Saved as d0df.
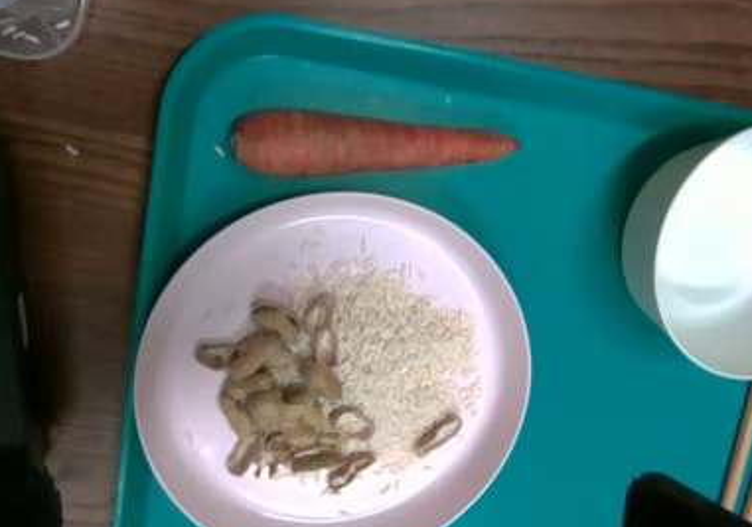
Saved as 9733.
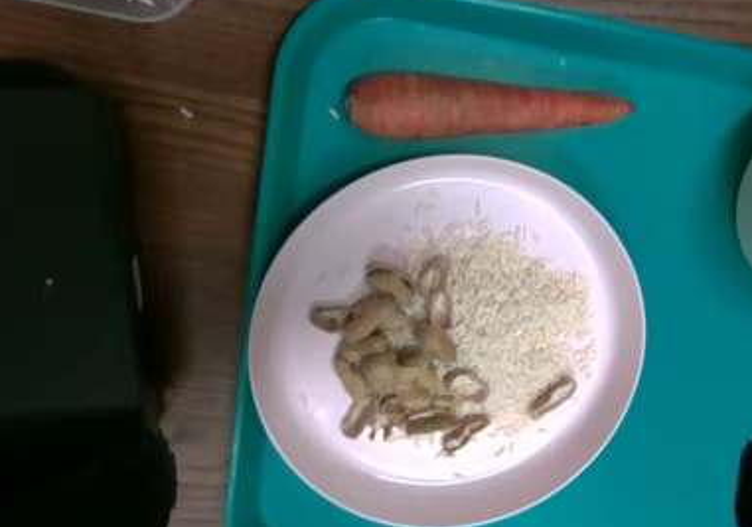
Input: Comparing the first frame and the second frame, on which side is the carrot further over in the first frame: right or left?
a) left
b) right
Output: a
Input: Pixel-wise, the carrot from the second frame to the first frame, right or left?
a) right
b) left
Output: b
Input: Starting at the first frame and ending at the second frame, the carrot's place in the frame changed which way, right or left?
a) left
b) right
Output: b
